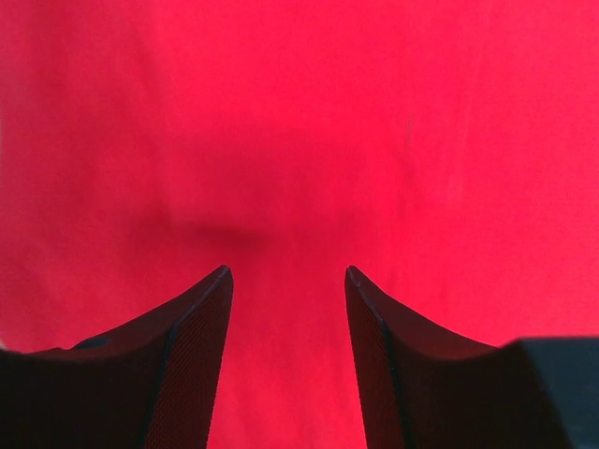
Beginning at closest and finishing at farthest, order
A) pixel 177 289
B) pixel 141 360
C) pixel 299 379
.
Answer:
1. pixel 141 360
2. pixel 177 289
3. pixel 299 379

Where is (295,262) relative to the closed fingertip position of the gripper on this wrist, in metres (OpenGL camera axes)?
(0.003, 0.000, -0.053)

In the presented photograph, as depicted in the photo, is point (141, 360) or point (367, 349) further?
point (367, 349)

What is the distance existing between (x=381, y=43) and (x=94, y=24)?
13.4 centimetres

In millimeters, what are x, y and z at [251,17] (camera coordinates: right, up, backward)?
(-24, 99, -171)

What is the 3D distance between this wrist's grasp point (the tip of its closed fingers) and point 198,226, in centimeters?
6.3

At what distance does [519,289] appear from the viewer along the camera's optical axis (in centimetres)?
24.2

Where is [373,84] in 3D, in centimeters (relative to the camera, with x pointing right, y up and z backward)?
(3.7, 7.4, -18.8)

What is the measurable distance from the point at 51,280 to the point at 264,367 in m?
0.121

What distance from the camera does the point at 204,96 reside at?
6.85 inches

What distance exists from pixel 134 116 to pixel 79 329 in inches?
4.38

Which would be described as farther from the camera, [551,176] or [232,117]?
[551,176]

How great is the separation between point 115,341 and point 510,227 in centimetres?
23.0

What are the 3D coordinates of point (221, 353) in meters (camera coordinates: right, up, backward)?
(-0.028, -0.044, -0.129)

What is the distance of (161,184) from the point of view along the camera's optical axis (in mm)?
179

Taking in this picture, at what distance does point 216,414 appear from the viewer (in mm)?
214

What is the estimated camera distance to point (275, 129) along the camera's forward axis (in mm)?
184

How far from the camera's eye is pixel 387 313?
0.094m

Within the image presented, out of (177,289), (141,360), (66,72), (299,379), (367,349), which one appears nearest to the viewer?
(141,360)

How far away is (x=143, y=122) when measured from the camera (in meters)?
0.171

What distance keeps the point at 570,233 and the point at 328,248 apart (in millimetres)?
167

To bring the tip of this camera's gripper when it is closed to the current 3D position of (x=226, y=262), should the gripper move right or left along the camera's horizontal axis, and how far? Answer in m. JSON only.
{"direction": "left", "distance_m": 0.034}

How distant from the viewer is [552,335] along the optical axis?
25.6 centimetres

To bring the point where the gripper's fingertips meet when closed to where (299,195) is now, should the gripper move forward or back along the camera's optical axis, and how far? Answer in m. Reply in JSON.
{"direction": "forward", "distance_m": 0.044}

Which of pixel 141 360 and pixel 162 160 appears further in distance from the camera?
pixel 162 160

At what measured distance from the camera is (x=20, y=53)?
0.156 meters

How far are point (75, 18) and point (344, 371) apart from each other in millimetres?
230
